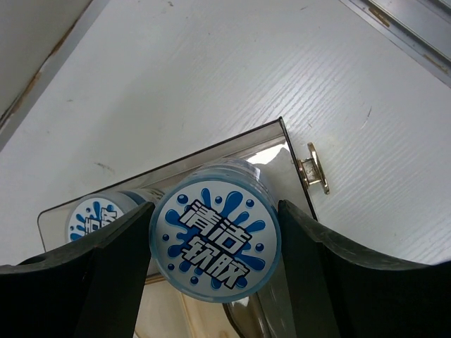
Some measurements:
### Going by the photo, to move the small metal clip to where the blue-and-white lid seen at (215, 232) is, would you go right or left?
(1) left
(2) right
1

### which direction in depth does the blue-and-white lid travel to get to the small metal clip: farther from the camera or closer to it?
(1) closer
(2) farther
2

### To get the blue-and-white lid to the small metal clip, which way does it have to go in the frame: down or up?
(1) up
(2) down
1

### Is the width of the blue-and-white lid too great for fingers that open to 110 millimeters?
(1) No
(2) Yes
1

